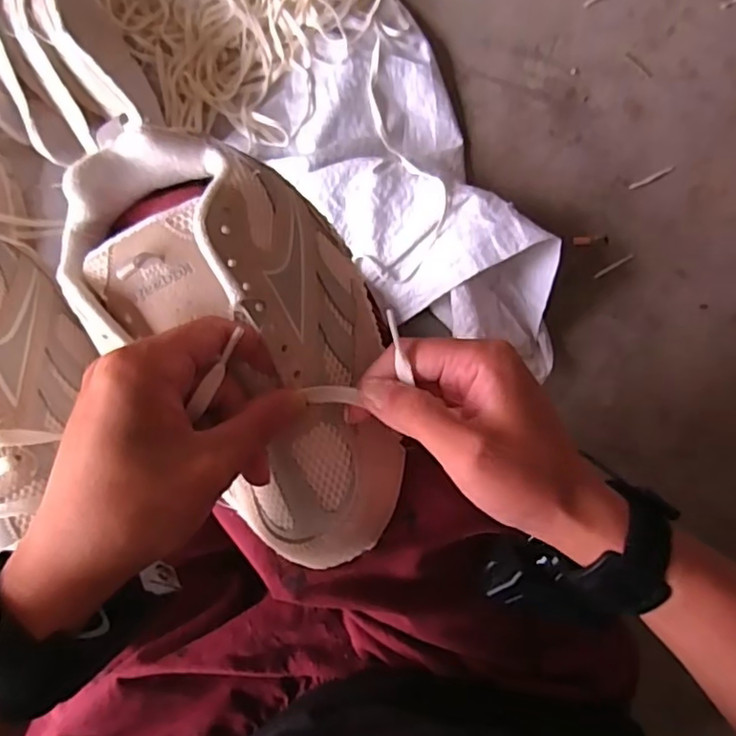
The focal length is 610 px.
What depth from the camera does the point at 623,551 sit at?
275mm

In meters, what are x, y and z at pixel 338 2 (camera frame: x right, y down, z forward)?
(-0.037, -0.466, 0.773)

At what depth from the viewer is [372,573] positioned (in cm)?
34.4

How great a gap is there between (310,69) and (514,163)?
0.30 meters

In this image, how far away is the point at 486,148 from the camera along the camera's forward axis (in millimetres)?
841

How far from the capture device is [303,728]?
357mm

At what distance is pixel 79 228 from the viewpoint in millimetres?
315

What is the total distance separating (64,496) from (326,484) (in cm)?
12.4

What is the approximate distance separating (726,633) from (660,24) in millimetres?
860

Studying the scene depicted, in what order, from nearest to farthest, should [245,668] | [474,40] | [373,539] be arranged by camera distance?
[373,539] → [245,668] → [474,40]

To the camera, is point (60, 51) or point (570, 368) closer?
point (60, 51)

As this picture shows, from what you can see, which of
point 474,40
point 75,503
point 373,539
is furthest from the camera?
point 474,40

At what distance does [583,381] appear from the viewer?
866 millimetres

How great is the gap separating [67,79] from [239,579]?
596mm

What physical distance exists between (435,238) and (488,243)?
7.0 cm

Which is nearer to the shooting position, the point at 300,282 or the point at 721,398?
the point at 300,282

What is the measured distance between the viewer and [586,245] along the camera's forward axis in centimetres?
85.9

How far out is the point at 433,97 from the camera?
813 millimetres

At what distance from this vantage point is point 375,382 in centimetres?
29.5

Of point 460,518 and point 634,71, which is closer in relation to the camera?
point 460,518

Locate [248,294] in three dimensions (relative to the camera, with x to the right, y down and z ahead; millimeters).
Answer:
(-55, -34, 281)

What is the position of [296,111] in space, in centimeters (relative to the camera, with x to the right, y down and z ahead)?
(-9.4, -33.9, 80.3)

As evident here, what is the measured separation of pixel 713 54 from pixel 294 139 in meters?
0.60
